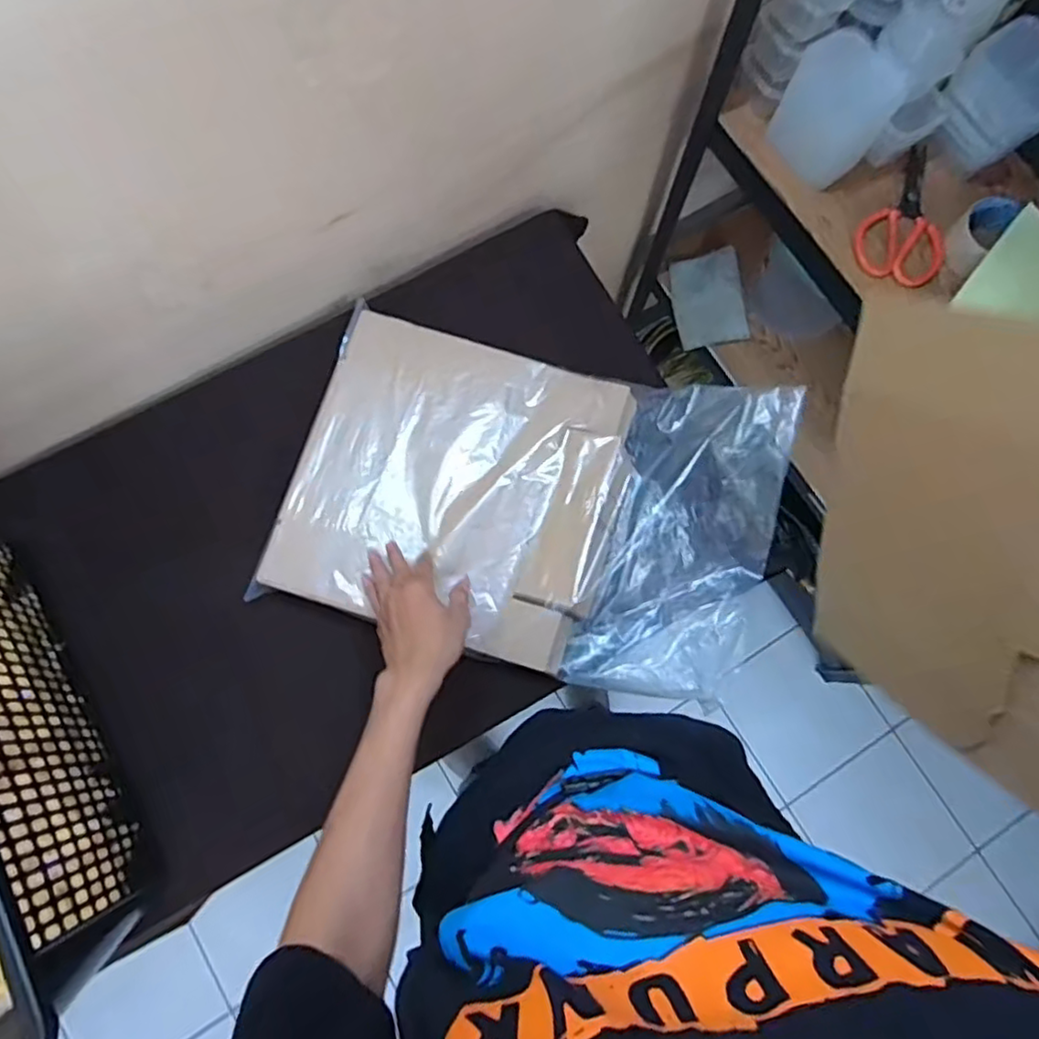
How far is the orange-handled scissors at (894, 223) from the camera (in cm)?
82.2
